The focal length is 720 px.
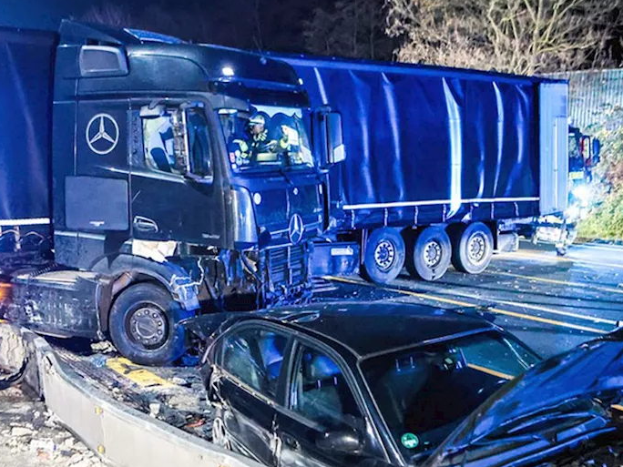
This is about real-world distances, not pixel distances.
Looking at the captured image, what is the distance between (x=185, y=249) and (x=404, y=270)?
20.9 ft

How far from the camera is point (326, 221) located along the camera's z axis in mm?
8633

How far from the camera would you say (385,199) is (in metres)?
11.6

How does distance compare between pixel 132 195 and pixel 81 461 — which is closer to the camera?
pixel 81 461

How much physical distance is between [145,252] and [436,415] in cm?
444

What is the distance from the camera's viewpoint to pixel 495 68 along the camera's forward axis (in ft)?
77.3

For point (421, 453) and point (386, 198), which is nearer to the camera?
point (421, 453)

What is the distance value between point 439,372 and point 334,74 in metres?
7.38

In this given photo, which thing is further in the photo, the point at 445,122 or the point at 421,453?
the point at 445,122

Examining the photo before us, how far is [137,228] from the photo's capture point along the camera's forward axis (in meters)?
7.62

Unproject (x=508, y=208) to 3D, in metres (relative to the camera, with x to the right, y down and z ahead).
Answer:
(3.52, -0.43, 13.35)

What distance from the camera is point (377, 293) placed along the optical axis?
11546 mm

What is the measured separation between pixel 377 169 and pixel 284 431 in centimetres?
779

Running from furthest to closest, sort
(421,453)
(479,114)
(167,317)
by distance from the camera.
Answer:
(479,114) → (167,317) → (421,453)

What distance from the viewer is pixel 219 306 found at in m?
7.59

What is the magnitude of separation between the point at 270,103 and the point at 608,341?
523 cm

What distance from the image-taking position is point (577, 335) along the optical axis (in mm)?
8837

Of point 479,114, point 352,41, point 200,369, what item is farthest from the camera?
point 352,41

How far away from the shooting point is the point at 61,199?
8.11 m

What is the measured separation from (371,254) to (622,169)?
10.3 metres

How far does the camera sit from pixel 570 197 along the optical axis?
14.5m

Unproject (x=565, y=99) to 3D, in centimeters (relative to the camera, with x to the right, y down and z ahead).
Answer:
(472, -249, 1411)

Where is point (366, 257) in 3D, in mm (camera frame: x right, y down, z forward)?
(878, 390, 11779)
